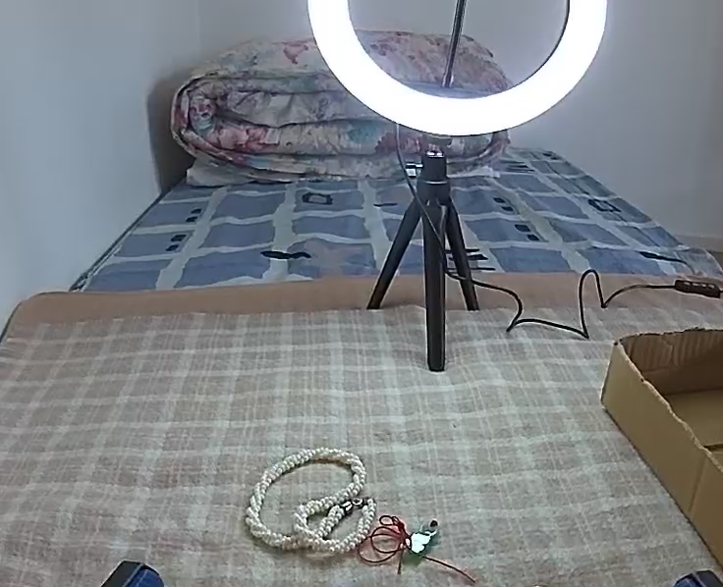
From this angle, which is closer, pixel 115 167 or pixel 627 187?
pixel 115 167

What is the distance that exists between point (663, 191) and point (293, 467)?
181.9 cm

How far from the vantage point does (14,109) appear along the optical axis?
64.0cm

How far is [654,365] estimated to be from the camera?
0.48 meters

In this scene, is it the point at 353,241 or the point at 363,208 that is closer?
the point at 353,241

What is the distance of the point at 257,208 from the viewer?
1.11 m

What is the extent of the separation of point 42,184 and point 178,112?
0.50 m

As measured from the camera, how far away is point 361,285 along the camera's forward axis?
733 mm

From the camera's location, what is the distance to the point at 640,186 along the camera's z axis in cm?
182.7

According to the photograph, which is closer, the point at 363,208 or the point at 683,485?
the point at 683,485

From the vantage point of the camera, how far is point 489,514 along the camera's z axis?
0.37m

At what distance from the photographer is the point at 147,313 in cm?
66.8

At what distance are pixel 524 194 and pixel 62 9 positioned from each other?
3.002 ft

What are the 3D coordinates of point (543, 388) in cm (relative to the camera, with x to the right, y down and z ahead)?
(16.2, 8.2, 52.0)

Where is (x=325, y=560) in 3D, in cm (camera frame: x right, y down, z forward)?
(-2.4, 16.3, 34.8)

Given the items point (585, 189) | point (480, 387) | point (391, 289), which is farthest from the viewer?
point (585, 189)

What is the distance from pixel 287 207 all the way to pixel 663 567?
2.991 ft

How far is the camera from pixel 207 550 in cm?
35.2

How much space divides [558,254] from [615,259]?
0.292 feet

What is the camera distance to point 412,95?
20.57 inches

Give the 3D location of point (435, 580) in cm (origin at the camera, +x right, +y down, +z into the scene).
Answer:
(4.3, 16.8, 32.7)

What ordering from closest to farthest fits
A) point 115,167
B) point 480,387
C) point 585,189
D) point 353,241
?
point 480,387 < point 353,241 < point 115,167 < point 585,189

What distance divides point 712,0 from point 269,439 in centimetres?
192.8
